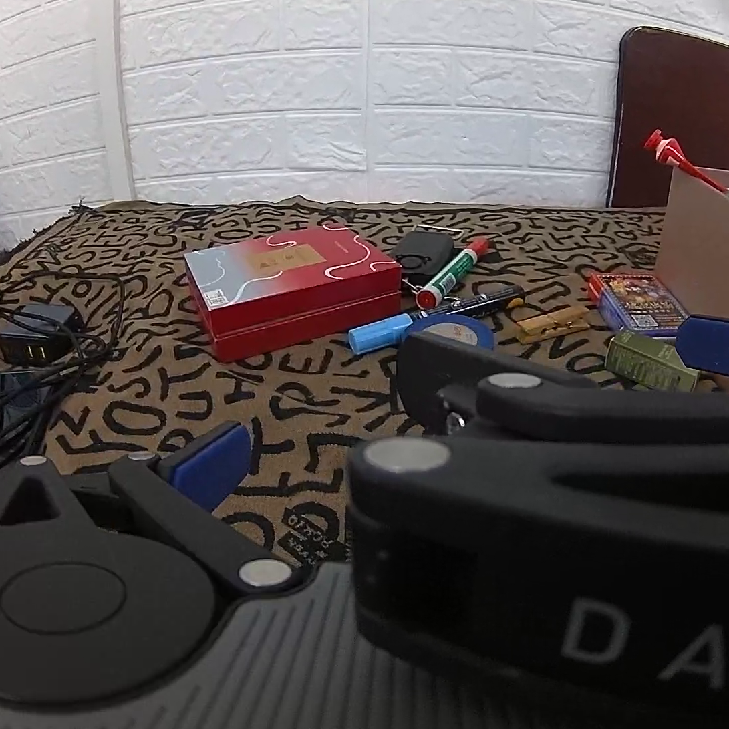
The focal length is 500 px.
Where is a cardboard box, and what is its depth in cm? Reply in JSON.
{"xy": [724, 261], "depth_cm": 27.6}
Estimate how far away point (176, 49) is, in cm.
49.3
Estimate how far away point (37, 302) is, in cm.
35.9
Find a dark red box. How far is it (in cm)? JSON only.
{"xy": [274, 291], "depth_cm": 29.8}
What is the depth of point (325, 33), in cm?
50.6
